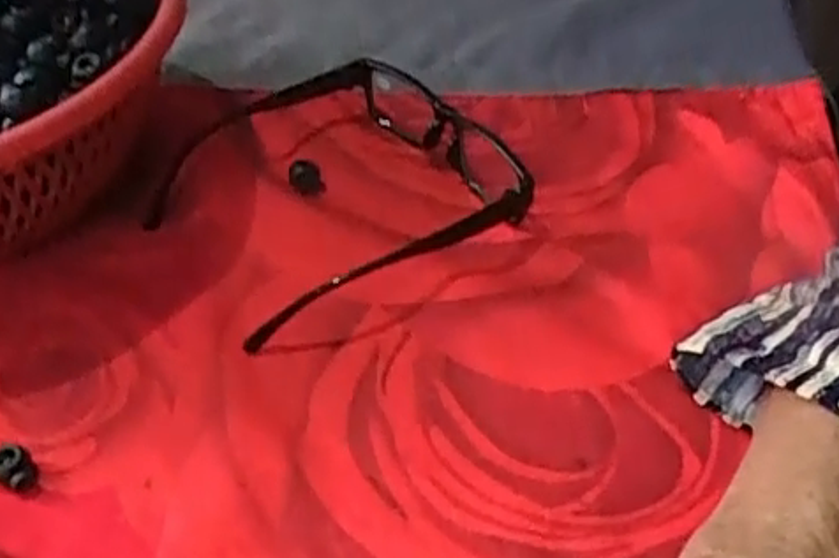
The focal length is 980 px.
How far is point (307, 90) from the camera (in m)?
0.453
